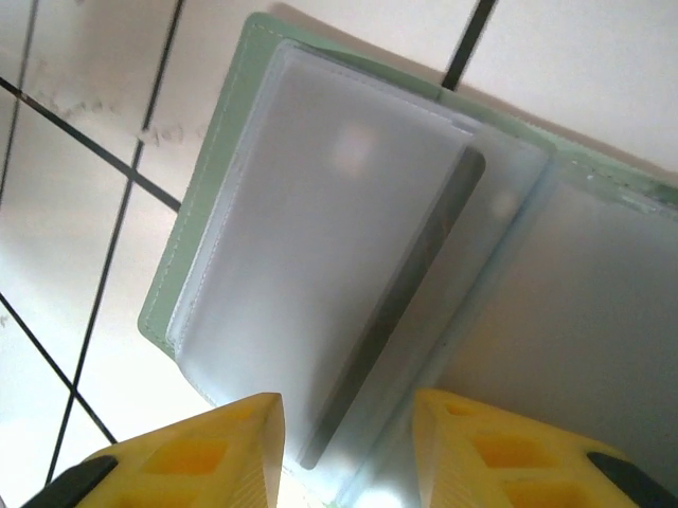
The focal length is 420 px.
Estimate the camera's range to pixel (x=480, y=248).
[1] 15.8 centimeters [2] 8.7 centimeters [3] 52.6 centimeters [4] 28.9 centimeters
[2]
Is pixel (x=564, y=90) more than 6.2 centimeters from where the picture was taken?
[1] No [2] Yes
[2]
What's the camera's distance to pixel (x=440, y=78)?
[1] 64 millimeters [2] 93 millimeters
[2]
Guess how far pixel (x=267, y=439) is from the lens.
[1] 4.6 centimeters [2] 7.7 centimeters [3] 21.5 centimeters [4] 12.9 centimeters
[2]
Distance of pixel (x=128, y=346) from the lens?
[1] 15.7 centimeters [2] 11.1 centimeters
[1]
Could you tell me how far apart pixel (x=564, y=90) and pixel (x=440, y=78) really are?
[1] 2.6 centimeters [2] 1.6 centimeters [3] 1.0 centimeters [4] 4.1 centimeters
[1]
